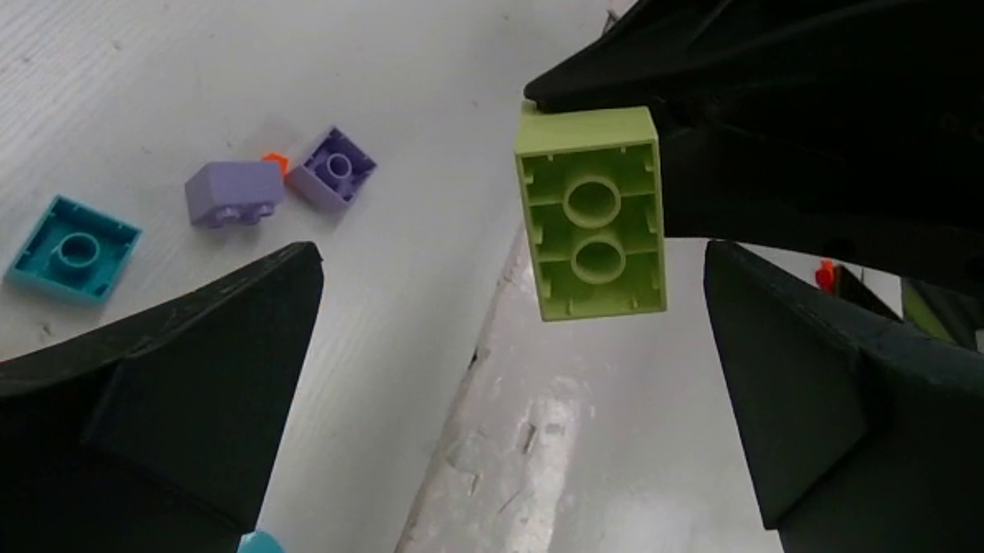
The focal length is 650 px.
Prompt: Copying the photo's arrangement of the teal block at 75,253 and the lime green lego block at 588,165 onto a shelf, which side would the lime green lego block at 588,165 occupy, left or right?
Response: right

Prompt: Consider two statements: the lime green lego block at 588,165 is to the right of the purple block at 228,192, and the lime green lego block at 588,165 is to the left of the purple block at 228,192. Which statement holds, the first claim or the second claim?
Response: the first claim

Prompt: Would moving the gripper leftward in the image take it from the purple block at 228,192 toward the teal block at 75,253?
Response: yes

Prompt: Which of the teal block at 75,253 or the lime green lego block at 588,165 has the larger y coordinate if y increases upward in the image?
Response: the lime green lego block

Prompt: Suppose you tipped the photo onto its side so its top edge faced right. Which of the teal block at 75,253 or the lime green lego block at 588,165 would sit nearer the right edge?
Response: the lime green lego block

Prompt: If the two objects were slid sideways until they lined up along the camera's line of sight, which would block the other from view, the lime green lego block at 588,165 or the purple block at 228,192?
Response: the lime green lego block

